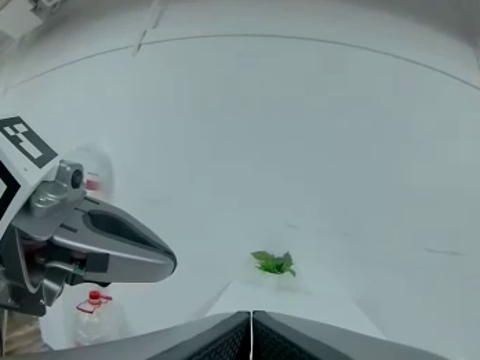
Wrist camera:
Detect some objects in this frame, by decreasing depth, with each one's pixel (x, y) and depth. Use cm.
1. green potted plant: [265, 262], 90.0 cm
2. plastic water bottle: [94, 319], 85.6 cm

